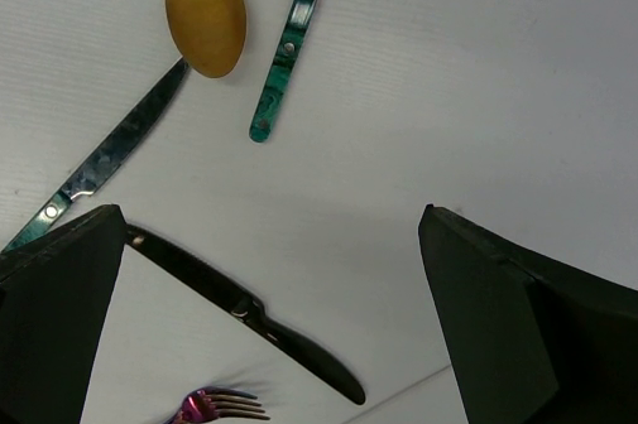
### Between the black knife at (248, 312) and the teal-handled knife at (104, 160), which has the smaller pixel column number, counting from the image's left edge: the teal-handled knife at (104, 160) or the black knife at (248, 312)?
The teal-handled knife

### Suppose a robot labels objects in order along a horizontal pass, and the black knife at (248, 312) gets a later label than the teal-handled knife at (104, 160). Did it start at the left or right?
Left

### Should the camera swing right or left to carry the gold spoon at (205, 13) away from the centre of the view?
Right

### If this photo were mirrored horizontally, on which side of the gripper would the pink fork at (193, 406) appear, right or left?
Right

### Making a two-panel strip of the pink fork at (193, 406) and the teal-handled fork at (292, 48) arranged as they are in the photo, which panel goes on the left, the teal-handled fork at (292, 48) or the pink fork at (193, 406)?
The pink fork

